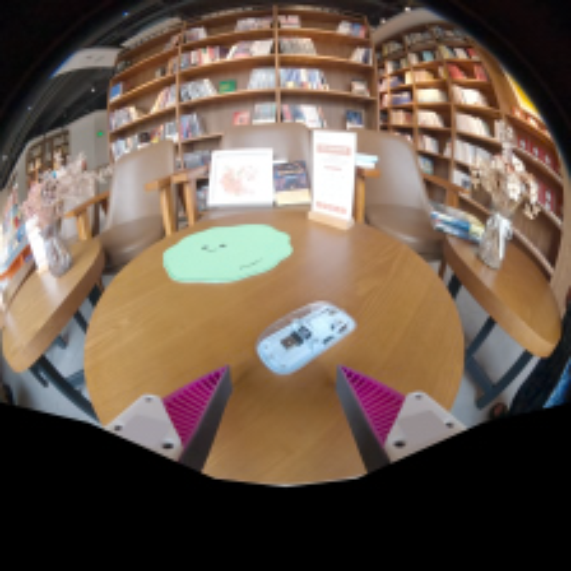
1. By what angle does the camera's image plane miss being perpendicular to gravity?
approx. 52 deg
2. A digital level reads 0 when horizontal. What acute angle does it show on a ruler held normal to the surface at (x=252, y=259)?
approx. 90 deg
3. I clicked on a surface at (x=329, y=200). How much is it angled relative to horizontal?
approx. 88 deg
